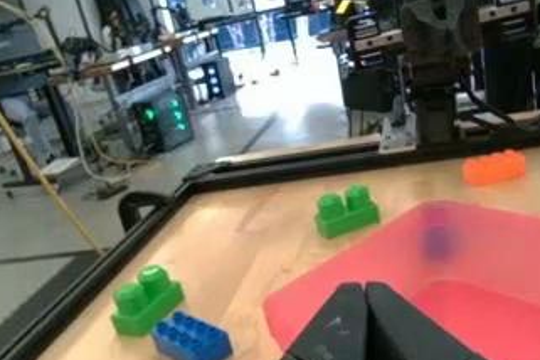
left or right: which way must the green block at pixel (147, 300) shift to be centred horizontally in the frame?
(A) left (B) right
(B) right
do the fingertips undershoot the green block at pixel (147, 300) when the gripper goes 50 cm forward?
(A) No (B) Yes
(A) No
